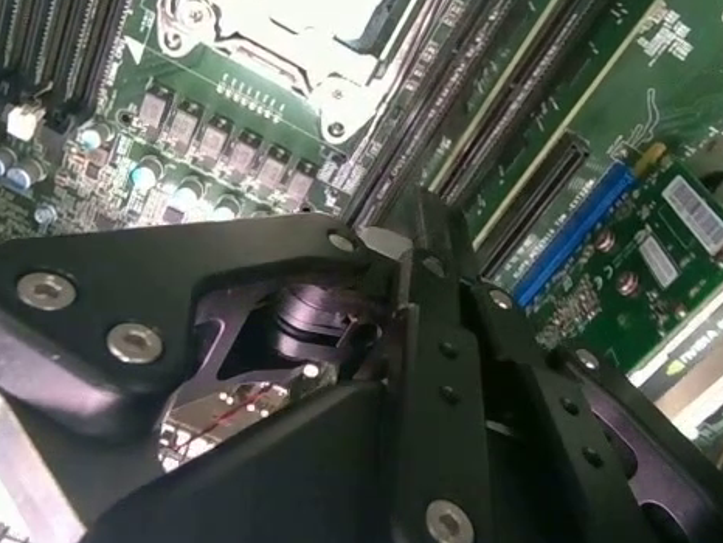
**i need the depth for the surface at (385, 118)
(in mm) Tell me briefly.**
Close to 194 mm.

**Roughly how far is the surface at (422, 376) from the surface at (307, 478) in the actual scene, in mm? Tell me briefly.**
The distance is about 24 mm.

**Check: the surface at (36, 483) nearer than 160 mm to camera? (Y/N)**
Y.

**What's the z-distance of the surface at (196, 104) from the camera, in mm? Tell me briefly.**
That's 198 mm.

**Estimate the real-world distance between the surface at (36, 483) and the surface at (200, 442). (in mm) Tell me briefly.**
They're about 167 mm apart.

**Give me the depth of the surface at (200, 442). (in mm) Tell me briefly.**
Estimated at 229 mm.

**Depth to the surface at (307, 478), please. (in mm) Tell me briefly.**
The camera is 71 mm from the surface at (307, 478).

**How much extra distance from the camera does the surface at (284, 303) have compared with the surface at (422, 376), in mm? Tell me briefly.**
Around 26 mm, I think.

